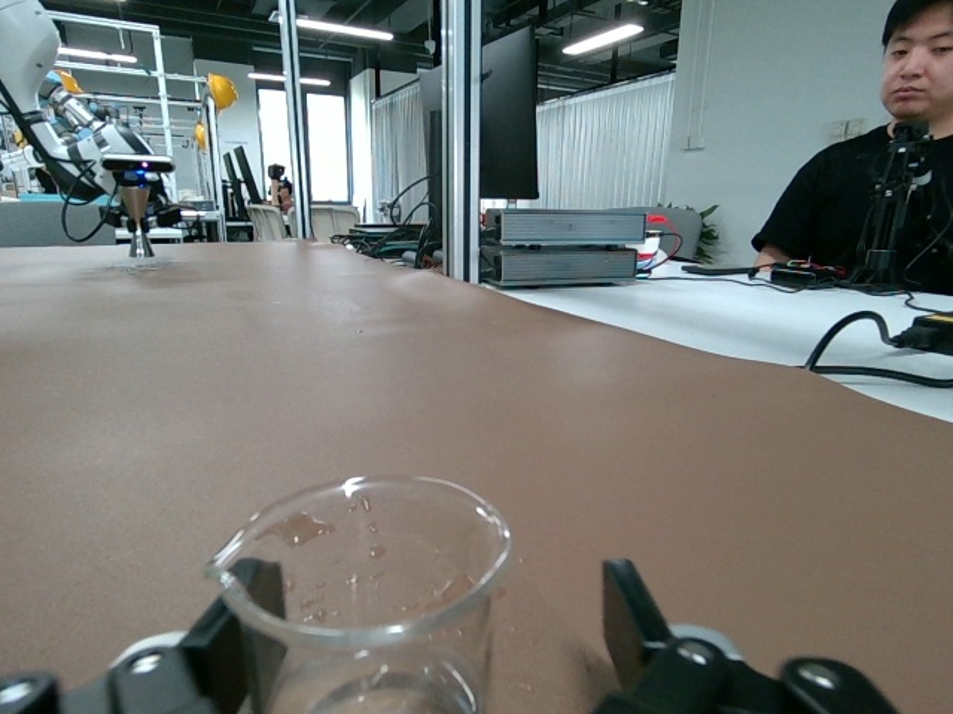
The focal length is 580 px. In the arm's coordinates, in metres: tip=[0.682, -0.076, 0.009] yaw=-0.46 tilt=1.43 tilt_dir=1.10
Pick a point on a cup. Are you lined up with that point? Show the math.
Cup: pixel (365, 588)
Going straight down, the gripper lands at: (442, 604)
Gap right in the picture ≈ -0.021 m
Gap up in the picture ≈ -0.003 m
Picture right, in the arm's axes = (cos(yaw), sin(yaw)) = (cos(-0.46), sin(-0.46)) = (0.896, -0.444)
Picture up, in the arm's axes = (-sin(yaw), cos(yaw)) = (0.444, 0.896)
Move = gap right · picture right + gap up · picture up = -0.021 · (0.896, -0.444) + (-0.003) · (0.444, 0.896) = (-0.020, 0.007) m
Goal = tip + move = (0.682, -0.076) + (-0.020, 0.007) = (0.662, -0.069) m
Length of the move = √((-0.020)² + 0.007²) = 0.021 m
Lined up (within 0.02 m)? 0.021 ≥ 0.02, so no
